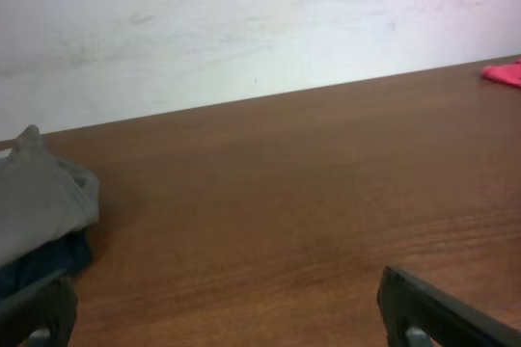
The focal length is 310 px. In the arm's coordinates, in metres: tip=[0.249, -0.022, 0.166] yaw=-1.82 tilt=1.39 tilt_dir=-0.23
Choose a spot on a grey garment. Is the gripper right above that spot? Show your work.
Grey garment: pixel (4, 203)
Going straight down, the gripper lands: below the image
Gap right in the image ≈ -0.230 m
Gap up in the image ≈ 0.170 m
Image right, in the arm's axes = (cos(yaw), sin(yaw)) = (cos(-1.82), sin(-1.82)) = (-0.247, -0.969)
Image up, in the arm's axes = (-sin(yaw), cos(yaw)) = (0.969, -0.247)
Move = gap right · image right + gap up · image up = -0.230 · (-0.247, -0.969) + 0.170 · (0.969, -0.247) = (0.222, 0.181) m
Target = tip + move = (0.249, -0.022) + (0.222, 0.181) = (0.471, 0.159) m
Distance to move = √(0.222² + 0.181²) = 0.286 m
Lined up (within 0.02 m)? 0.286 ≥ 0.02, so no
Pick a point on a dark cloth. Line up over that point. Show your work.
Dark cloth: pixel (65, 253)
Going straight down, the gripper lands: below the image
Gap right in the image ≈ -0.177 m
Gap up in the image ≈ 0.143 m
Image right, in the arm's axes = (cos(yaw), sin(yaw)) = (cos(-1.82), sin(-1.82)) = (-0.247, -0.969)
Image up, in the arm's axes = (-sin(yaw), cos(yaw)) = (0.969, -0.247)
Move = gap right · image right + gap up · image up = -0.177 · (-0.247, -0.969) + 0.143 · (0.969, -0.247) = (0.182, 0.136) m
Target = tip + move = (0.249, -0.022) + (0.182, 0.136) = (0.431, 0.114) m
Distance to move = √(0.182² + 0.136²) = 0.227 m
Lined up before moving (within 0.02 m)? 0.227 ≥ 0.02, so no
